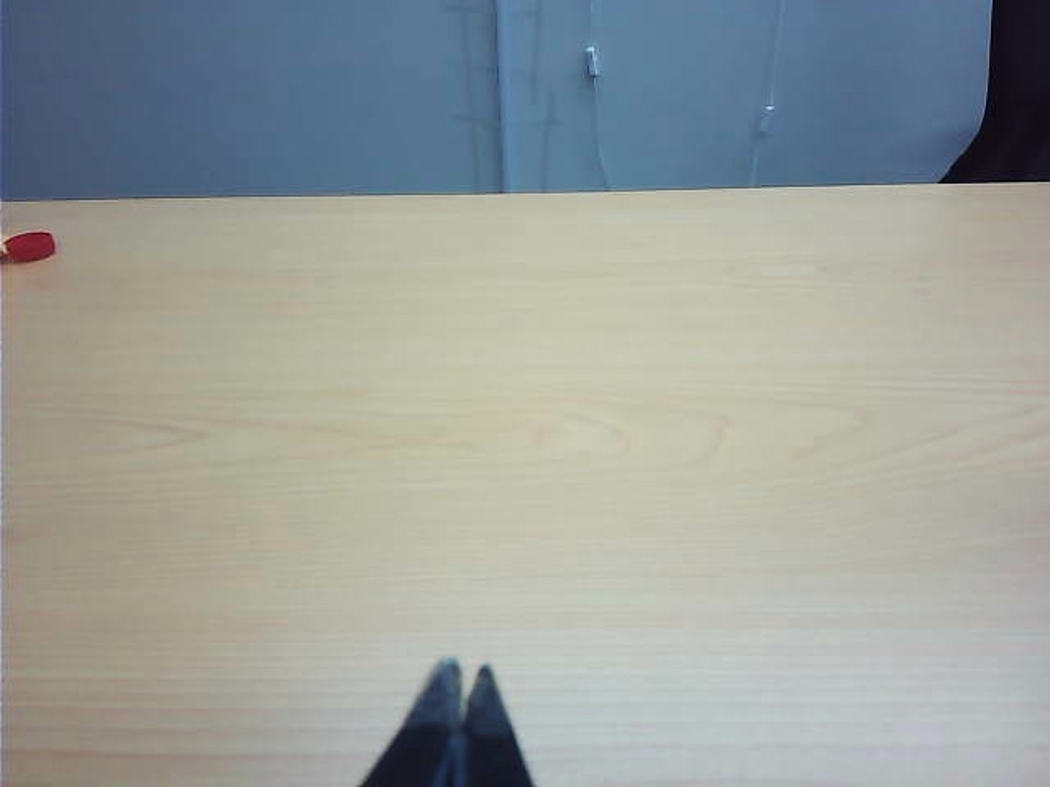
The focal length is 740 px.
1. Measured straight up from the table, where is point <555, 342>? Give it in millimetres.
It's 0 mm up.
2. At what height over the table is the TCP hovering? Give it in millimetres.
The drop is 136 mm.
